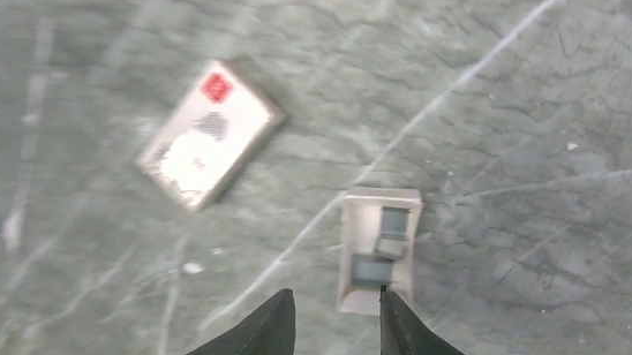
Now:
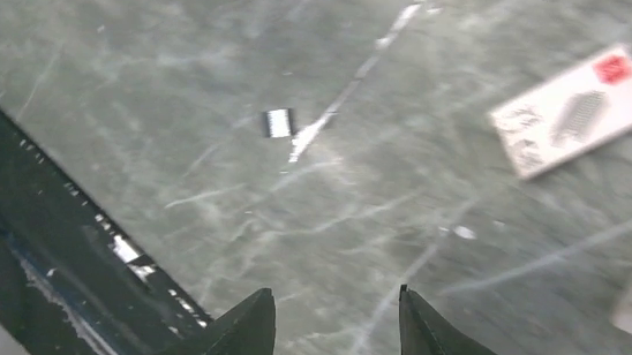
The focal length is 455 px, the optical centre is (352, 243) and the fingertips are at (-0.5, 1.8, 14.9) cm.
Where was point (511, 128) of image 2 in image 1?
[160, 169]
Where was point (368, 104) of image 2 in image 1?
[51, 181]
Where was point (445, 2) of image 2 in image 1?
[67, 64]
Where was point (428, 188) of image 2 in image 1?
[141, 239]
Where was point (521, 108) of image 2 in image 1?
[160, 148]
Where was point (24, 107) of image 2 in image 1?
out of view
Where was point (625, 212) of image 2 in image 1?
[315, 202]
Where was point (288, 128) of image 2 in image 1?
out of view
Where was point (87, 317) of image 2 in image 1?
out of view
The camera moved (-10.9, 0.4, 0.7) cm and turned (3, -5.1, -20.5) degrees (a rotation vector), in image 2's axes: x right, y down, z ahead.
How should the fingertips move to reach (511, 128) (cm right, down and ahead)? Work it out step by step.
Same point in image 1: (160, 169)
Lens distortion: small
Without the rotation = (160, 169) rotated by (-3, 5.1, 20.5) degrees = (239, 142)
Shift in x = 239 - 511 = -272 px
Pixels from centre = 239 - 352 = -113 px
Depth = (focal length * move right - pixels from centre * move ahead) / shift = (455 * (-10.9) - (-113) * 0.7) / (-272) = (-4959.5 - (-79.1)) / (-272) = -4880.4 / (-272) = 17.9 cm
Right of the camera = (x - centre x) * depth / focal length = (511 - 352) * 17.9 / 455 = 6.3 cm
Down from the camera = (y - centre y) * depth / focal length = (128 - 243) * 17.9 / 455 = -4.5 cm
Offset = (right, down, depth) - fingertips = (6.3, -4.5, 17.9) - (-0.5, 1.8, 14.9) = (6.8, -6.3, 3.0) cm
If I closed now, would that point be between the fingertips? no
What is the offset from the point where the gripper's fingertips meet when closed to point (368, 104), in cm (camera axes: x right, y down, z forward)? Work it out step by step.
Same point in image 1: (51, 181)
Lens distortion: small
Without the rotation = (51, 181) rotated by (-3, 5.1, 20.5) degrees = (142, 119)
Shift in x = 142 - 368 = -226 px
Pixels from centre = 142 - 352 = -210 px
Depth = (focal length * move right - pixels from centre * move ahead) / shift = (455 * (-10.9) - (-210) * 0.7) / (-226) = (-4959.5 - (-147)) / (-226) = -4812.5 / (-226) = 21.3 cm
Right of the camera = (x - centre x) * depth / focal length = (368 - 352) * 21.3 / 455 = 0.7 cm
Down from the camera = (y - centre y) * depth / focal length = (104 - 243) * 21.3 / 455 = -6.5 cm
Offset = (right, down, depth) - fingertips = (0.7, -6.5, 21.3) - (-0.5, 1.8, 14.9) = (1.2, -8.3, 6.4) cm
If I closed now, would that point be between the fingertips? no
